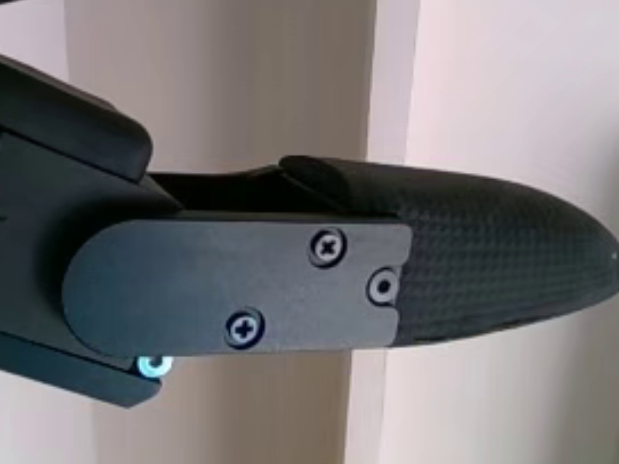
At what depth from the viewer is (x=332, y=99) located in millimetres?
749

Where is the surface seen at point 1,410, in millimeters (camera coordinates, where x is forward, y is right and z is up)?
(645, -224, -129)

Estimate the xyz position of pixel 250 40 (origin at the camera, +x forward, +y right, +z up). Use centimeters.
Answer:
(70.8, -4.8, 15.4)

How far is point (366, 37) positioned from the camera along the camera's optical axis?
72.4 centimetres

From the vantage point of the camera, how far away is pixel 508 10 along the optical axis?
0.744 m

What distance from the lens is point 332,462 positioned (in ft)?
3.335

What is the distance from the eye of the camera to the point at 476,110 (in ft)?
2.589

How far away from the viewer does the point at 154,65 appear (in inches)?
27.69

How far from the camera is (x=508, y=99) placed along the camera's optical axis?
0.788 meters

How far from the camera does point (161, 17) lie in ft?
2.242

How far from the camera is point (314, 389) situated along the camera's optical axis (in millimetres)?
956
